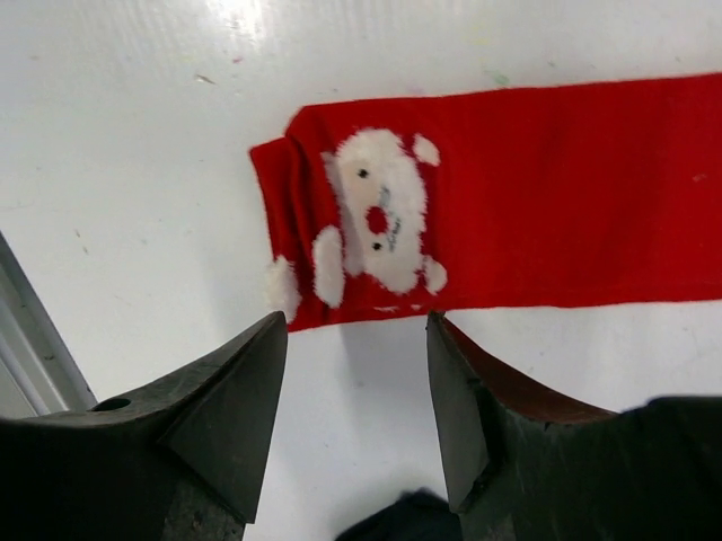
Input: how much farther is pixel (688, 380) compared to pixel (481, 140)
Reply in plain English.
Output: How much farther pixel (688, 380) is than pixel (481, 140) from the camera: 4.8 cm.
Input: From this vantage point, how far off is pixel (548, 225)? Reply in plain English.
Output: By my estimate, pixel (548, 225) is 17.0 cm from the camera.
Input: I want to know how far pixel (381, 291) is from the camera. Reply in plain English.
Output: The distance from the camera to pixel (381, 291) is 18.2 cm.
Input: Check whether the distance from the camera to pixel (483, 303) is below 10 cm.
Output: no
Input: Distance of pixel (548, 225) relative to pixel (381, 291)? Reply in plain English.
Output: Pixel (381, 291) and pixel (548, 225) are 7.0 cm apart.
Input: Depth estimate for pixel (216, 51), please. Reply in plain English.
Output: Along the camera's viewing axis, pixel (216, 51) is 15.6 cm out.
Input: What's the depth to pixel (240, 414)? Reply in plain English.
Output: The depth of pixel (240, 414) is 9.9 cm.
